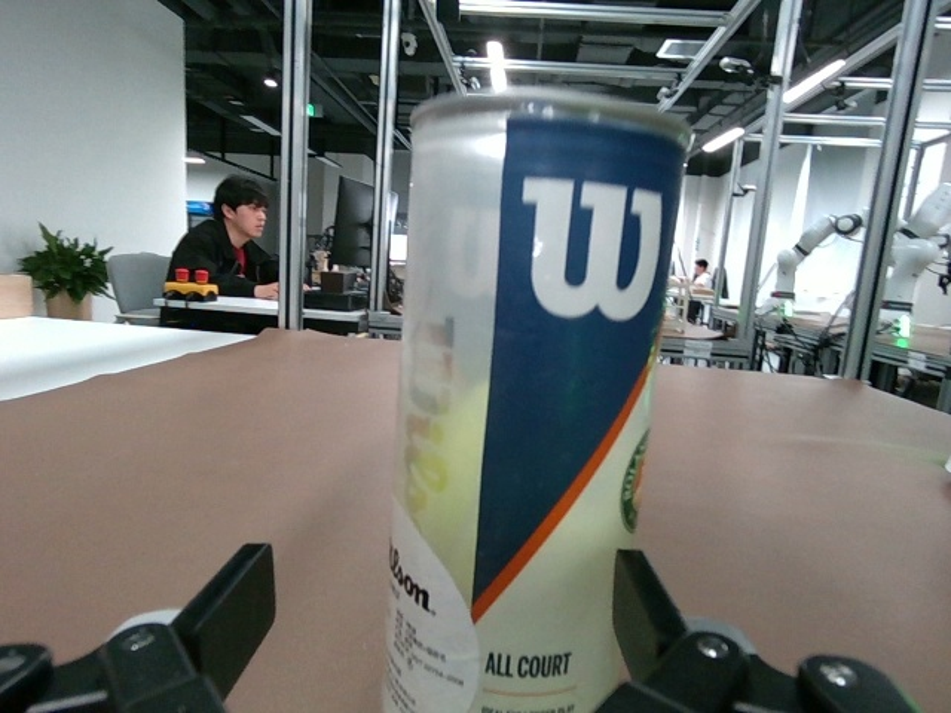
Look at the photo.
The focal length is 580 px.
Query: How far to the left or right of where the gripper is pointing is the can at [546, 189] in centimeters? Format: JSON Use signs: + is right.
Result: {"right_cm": 2.5}
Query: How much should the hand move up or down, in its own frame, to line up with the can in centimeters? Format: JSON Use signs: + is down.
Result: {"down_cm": -10.4}
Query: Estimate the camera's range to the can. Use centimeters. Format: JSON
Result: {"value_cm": 12.8}
